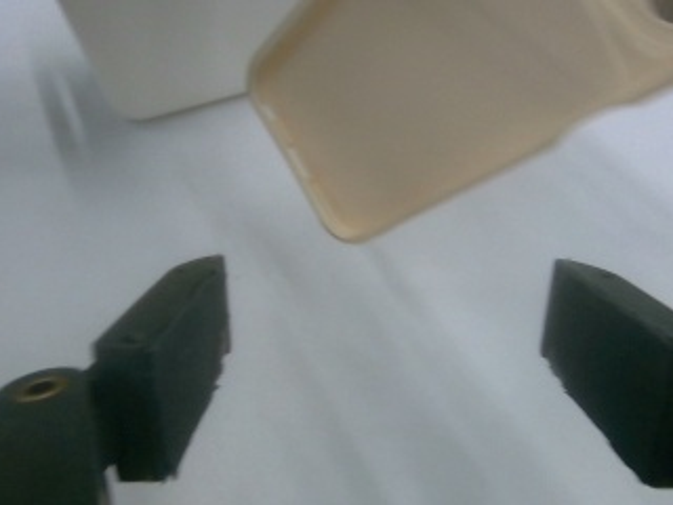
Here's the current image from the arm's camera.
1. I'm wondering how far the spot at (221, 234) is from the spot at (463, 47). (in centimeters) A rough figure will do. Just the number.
15
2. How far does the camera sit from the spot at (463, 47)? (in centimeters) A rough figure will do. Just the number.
14
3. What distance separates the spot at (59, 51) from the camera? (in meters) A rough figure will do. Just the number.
0.32
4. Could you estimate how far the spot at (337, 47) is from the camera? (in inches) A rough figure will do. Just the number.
7
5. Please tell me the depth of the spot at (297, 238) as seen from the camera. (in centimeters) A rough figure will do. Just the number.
24
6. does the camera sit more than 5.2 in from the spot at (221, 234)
Yes
